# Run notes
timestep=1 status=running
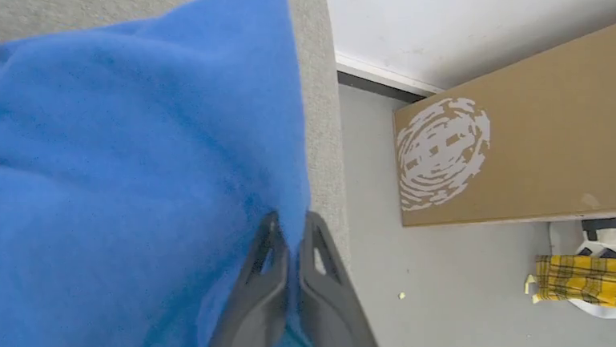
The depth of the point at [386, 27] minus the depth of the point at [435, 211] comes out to -4.0 inches.
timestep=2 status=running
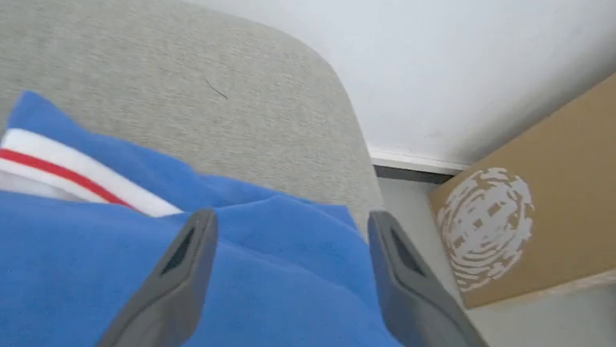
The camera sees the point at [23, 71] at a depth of 8.1 inches.
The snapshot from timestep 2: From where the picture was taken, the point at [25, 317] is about 4.7 inches away.
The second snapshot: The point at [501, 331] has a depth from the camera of 27.2 inches.
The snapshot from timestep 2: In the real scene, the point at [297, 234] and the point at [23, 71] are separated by 6.8 inches, point to point.
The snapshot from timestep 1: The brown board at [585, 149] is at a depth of 21.1 inches.
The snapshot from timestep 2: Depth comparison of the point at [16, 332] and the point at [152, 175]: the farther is the point at [152, 175].
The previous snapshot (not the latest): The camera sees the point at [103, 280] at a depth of 5.0 inches.
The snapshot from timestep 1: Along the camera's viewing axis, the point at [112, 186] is 5.4 inches out.
